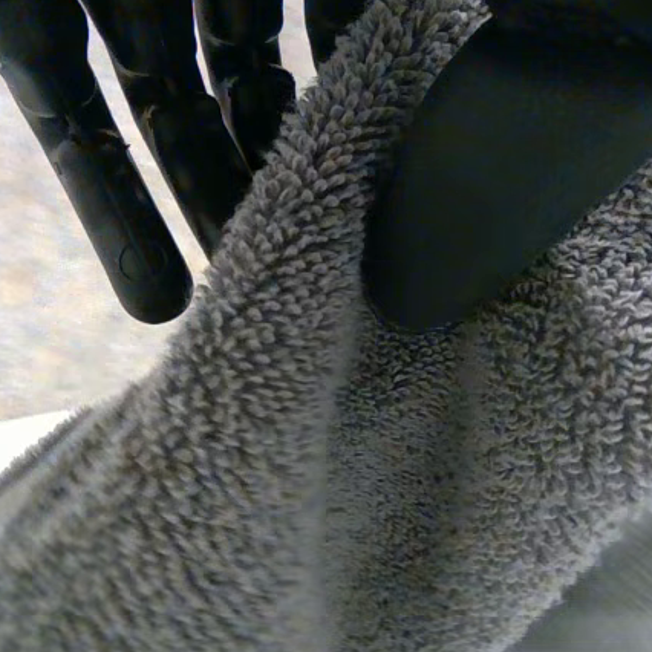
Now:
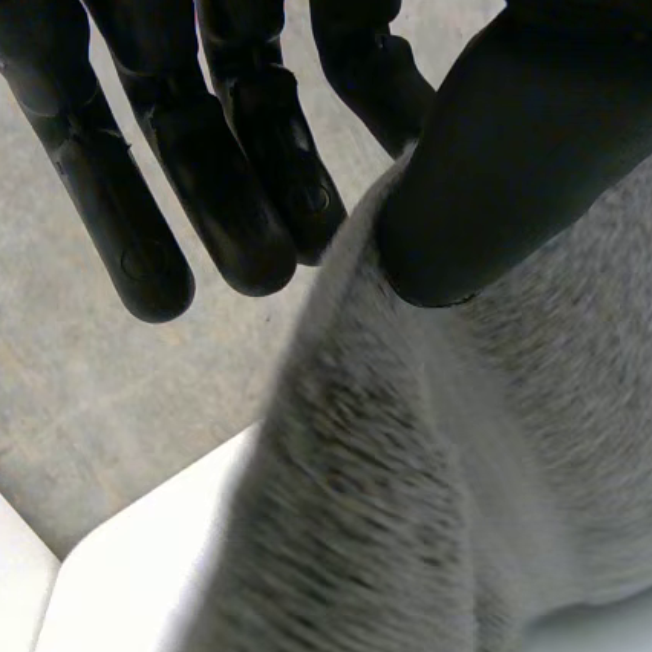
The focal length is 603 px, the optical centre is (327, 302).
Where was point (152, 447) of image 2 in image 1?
out of view
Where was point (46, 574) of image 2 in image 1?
out of view
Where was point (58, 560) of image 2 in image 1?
out of view
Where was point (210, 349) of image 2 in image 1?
[41, 321]
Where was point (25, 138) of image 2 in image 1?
out of view
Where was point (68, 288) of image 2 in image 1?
out of view
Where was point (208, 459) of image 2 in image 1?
out of view
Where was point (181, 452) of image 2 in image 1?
out of view
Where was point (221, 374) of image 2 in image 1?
[41, 350]
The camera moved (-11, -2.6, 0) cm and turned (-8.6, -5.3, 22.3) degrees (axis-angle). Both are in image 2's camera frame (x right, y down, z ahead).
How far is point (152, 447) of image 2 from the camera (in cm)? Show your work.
Same point in image 1: out of view, so can't triangulate
Depth by eye ≈ 71.4 cm
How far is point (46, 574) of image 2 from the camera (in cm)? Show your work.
Same point in image 1: out of view, so can't triangulate
Depth by eye ≈ 65.3 cm
